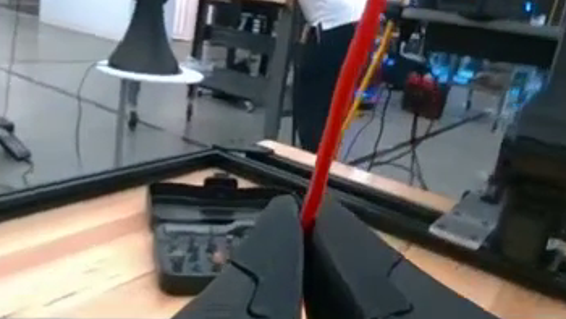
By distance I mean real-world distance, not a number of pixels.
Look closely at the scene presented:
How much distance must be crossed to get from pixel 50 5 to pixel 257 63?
2.85 meters

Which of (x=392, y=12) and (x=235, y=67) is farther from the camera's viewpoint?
(x=235, y=67)

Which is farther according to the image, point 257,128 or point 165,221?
point 257,128

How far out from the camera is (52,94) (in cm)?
373.0

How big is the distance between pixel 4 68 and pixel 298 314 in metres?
4.49

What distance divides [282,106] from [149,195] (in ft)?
8.15

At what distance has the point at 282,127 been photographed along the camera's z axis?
10.537 ft

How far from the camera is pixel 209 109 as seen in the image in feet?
13.27

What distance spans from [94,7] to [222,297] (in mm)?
5726

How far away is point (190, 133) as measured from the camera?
11.169 ft

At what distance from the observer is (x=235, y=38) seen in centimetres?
352.6

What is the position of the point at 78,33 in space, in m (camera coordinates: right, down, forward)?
(-2.170, -1.337, 5.368)

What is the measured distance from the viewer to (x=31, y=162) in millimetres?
2480

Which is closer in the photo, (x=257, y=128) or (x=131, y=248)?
(x=131, y=248)

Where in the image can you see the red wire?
(316,178)

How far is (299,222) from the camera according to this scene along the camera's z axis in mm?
89

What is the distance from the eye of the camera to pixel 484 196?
0.63 meters

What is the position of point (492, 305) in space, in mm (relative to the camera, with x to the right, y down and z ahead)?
(175, 121, 455)
